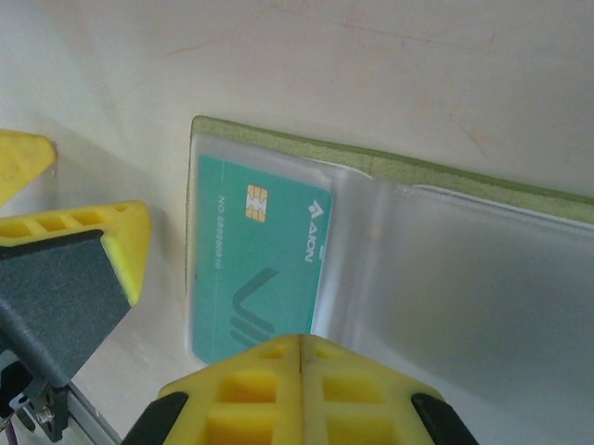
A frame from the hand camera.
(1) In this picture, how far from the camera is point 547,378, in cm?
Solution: 9.0 cm
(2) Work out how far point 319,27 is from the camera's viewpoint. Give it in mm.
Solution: 104 mm
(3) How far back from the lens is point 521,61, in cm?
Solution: 8.0 cm
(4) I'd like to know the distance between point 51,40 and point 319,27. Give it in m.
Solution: 0.158 m
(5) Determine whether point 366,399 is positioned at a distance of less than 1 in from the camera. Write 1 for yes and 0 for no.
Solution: 0
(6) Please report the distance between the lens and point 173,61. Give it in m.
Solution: 0.139 m
